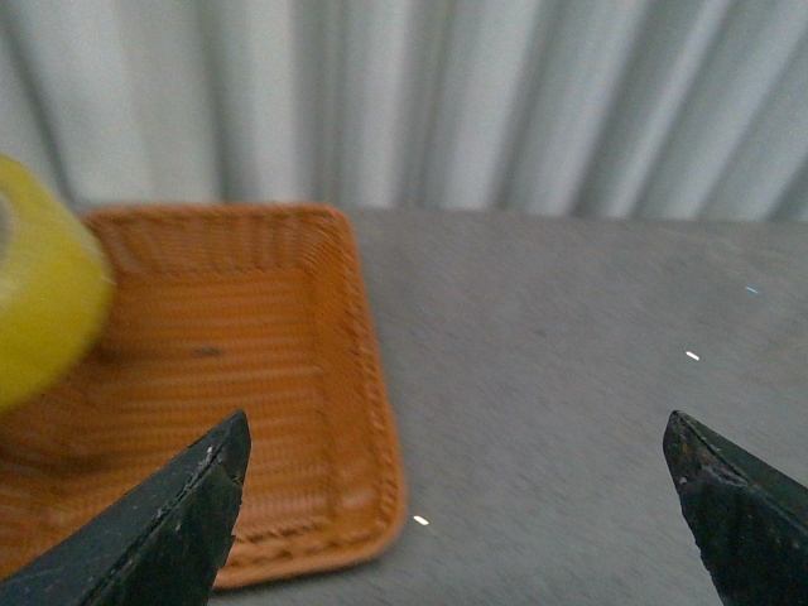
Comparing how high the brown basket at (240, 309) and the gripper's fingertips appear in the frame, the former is higher.
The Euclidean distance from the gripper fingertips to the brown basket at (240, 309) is 366 mm.
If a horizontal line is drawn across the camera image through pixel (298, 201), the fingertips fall below it.
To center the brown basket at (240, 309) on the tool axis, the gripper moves 151 mm to the left and 148 mm down.
